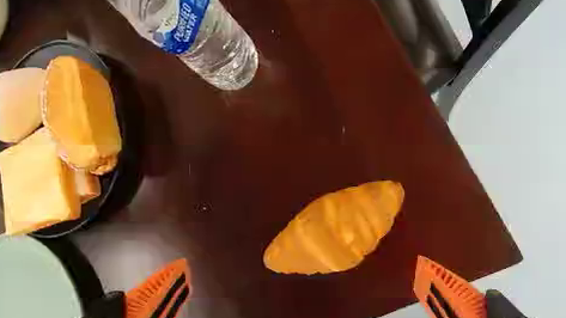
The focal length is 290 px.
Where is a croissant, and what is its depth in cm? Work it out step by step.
Position in the image: (335, 230)
Opposite edges: (294, 273), (387, 180)
Span in the image = sqrt((387 - 294)**2 + (273 - 180)**2) = 132 px
Actual span ~ 12.1 cm
Distance = focal length * actual span / span in the image = 290 * 12.1 / 132 = 26.6 cm
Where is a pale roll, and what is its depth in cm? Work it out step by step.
Position in the image: (13, 103)
Opposite edges: (12, 71), (12, 142)
Span in the image = 142 - 71 = 71 px
Actual span ~ 9.1 cm
Distance = focal length * actual span / span in the image = 290 * 9.1 / 71 = 37.2 cm
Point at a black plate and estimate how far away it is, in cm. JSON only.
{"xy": [59, 227], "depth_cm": 36.7}
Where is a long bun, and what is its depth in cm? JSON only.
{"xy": [81, 111], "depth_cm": 31.1}
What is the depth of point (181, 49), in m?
0.228
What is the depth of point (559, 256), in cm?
86.4
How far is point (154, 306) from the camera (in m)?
0.138
